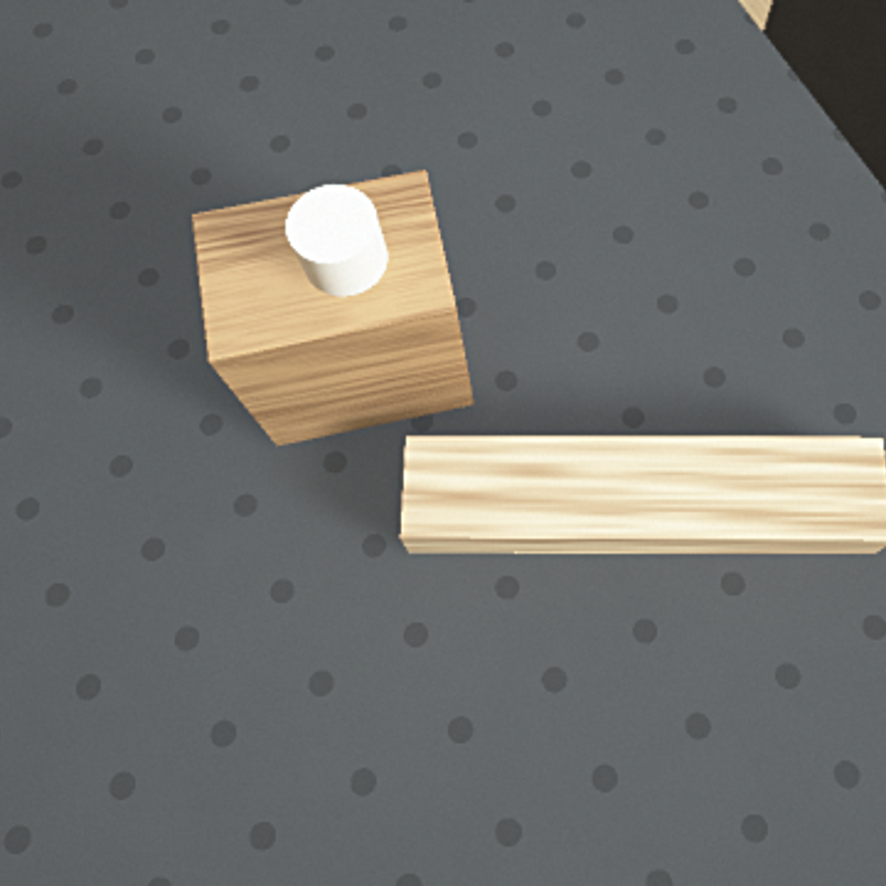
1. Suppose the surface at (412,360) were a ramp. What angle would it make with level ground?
about 90 deg
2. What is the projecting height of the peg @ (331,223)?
about 0.7 in
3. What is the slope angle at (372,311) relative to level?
about 1 deg
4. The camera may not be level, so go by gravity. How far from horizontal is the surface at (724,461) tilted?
about 0 deg
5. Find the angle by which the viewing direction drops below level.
about 69 deg
